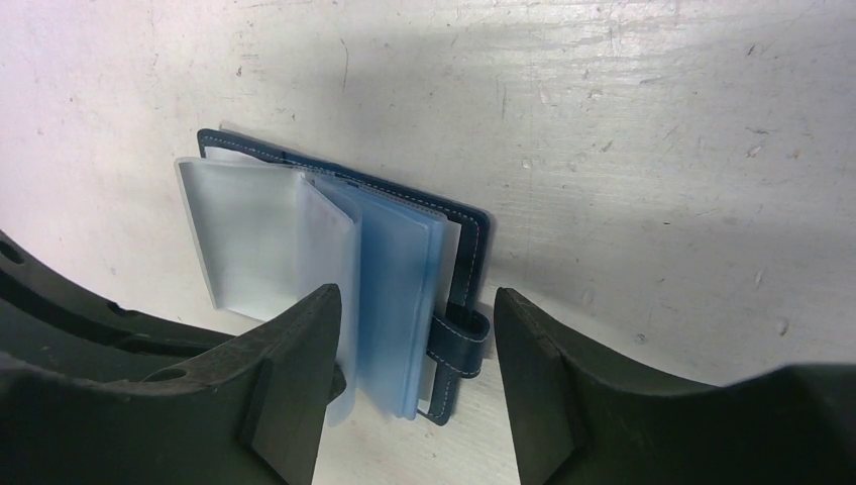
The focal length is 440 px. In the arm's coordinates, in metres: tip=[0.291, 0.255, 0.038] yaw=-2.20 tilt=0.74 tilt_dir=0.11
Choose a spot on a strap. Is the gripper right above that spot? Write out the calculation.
Strap: pixel (460, 338)
Going straight down, the gripper lands at: (449, 270)
Error right in the image: about 0.007 m
Error up in the image: about -0.026 m
Image right, in the arm's axes = (cos(yaw), sin(yaw)) = (cos(-2.20), sin(-2.20)) = (-0.589, -0.808)
Image up, in the arm's axes = (-sin(yaw), cos(yaw)) = (0.808, -0.589)
Move = error right * image right + error up * image up = 0.007 * (-0.589, -0.808) + (-0.026) * (0.808, -0.589) = (-0.025, 0.010) m
New position = tip + move = (0.291, 0.255) + (-0.025, 0.010) = (0.266, 0.265) m
Distance to move = sqrt((-0.025)^2 + 0.010^2) = 0.027 m
Lined up (within 0.02 m)? 0.027 >= 0.02, so no
